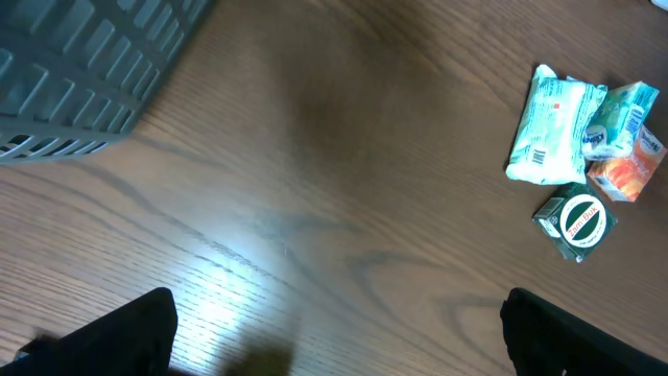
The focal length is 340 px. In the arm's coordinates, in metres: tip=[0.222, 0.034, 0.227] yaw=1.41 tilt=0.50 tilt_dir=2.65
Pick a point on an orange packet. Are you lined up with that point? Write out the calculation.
Orange packet: pixel (620, 173)
Where the gripper would land: (292, 225)
Offset right in the picture ≈ 0.341 m
Offset up in the picture ≈ 0.055 m
Picture right, in the arm's axes = (cos(yaw), sin(yaw)) = (cos(1.41), sin(1.41)) = (0.160, 0.987)
Picture up, in the arm's axes = (-sin(yaw), cos(yaw)) = (-0.987, 0.160)
Move = offset right * picture right + offset up * picture up = 0.341 * (0.160, 0.987) + 0.055 * (-0.987, 0.160) = (0.000, 0.345) m
Goal = tip + move = (0.222, 0.034) + (0.000, 0.345) = (0.222, 0.379) m
Distance to move = sqrt(0.000^2 + 0.345^2) = 0.345 m
Lined up (within 0.02 m)? 0.345 >= 0.02, so no
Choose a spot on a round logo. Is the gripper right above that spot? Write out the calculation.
Round logo: pixel (582, 213)
Where the gripper would land: (292, 225)
Offset right in the picture ≈ 0.302 m
Offset up in the picture ≈ 0.013 m
Picture right, in the arm's axes = (cos(yaw), sin(yaw)) = (cos(1.41), sin(1.41)) = (0.160, 0.987)
Picture up, in the arm's axes = (-sin(yaw), cos(yaw)) = (-0.987, 0.160)
Move = offset right * picture right + offset up * picture up = 0.302 * (0.160, 0.987) + 0.013 * (-0.987, 0.160) = (0.035, 0.300) m
Goal = tip + move = (0.222, 0.034) + (0.035, 0.300) = (0.257, 0.334) m
Distance to move = sqrt(0.035^2 + 0.300^2) = 0.302 m
Lined up (within 0.02 m)? 0.302 >= 0.02, so no
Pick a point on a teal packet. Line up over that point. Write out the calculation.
Teal packet: pixel (611, 135)
Where the gripper would land: (292, 225)
Offset right in the picture ≈ 0.308 m
Offset up in the picture ≈ 0.093 m
Picture right, in the arm's axes = (cos(yaw), sin(yaw)) = (cos(1.41), sin(1.41)) = (0.160, 0.987)
Picture up, in the arm's axes = (-sin(yaw), cos(yaw)) = (-0.987, 0.160)
Move = offset right * picture right + offset up * picture up = 0.308 * (0.160, 0.987) + 0.093 * (-0.987, 0.160) = (-0.043, 0.319) m
Goal = tip + move = (0.222, 0.034) + (-0.043, 0.319) = (0.179, 0.353) m
Distance to move = sqrt((-0.043)^2 + 0.319^2) = 0.322 m
Lined up before the move (within 0.02 m)? 0.322 >= 0.02, so no
